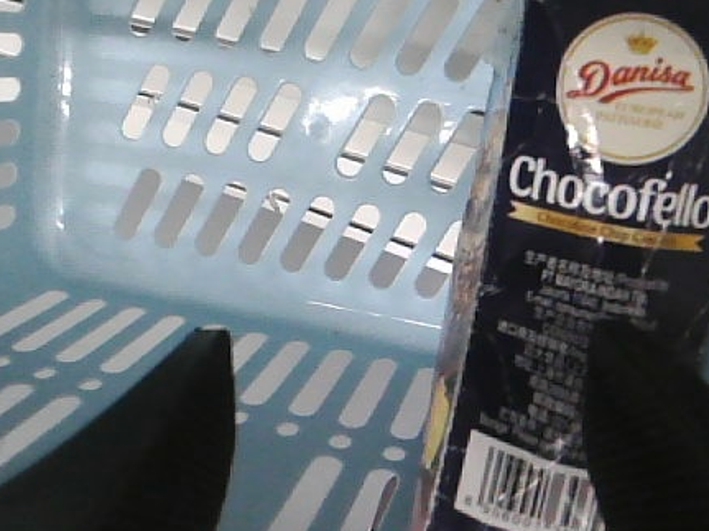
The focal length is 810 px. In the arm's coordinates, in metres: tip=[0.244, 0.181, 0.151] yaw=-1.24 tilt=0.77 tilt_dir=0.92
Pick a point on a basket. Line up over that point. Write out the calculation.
Basket: at (186, 56)
Going straight down, the gripper lands at: (455, 386)
Offset right in the picture ≈ -0.155 m
Offset up in the picture ≈ 0.123 m
Picture right, in the arm's axes = (cos(yaw), sin(yaw)) = (cos(-1.24), sin(-1.24)) = (0.325, -0.946)
Picture up, in the arm's axes = (-sin(yaw), cos(yaw)) = (0.946, 0.325)
Move = offset right × picture right + offset up × picture up = -0.155 × (0.325, -0.946) + 0.123 × (0.946, 0.325) = (0.066, 0.187) m
New position = tip + move = (0.244, 0.181) + (0.066, 0.187) = (0.310, 0.368) m
Distance to move = √(0.066² + 0.187²) = 0.198 m
Lined up already (within 0.02 m)? 0.198 ≥ 0.02, so no
